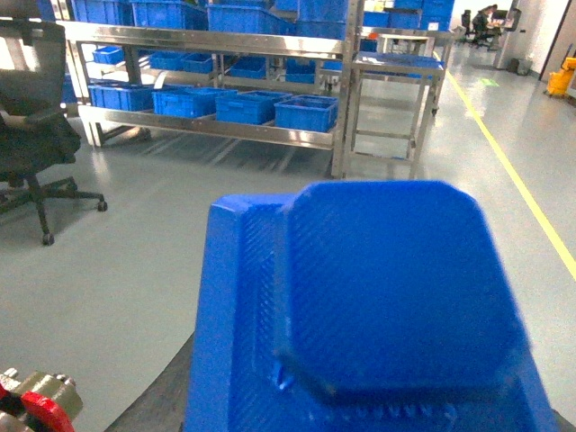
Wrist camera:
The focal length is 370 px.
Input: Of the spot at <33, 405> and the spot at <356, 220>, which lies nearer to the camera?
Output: the spot at <356, 220>
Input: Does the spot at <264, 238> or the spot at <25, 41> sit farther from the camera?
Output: the spot at <25, 41>
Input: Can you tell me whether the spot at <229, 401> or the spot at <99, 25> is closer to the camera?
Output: the spot at <229, 401>
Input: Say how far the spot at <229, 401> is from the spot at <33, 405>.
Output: approx. 39.5 cm
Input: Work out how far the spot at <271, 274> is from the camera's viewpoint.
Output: approx. 6.9 cm
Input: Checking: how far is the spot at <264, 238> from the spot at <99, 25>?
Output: approx. 284.2 cm
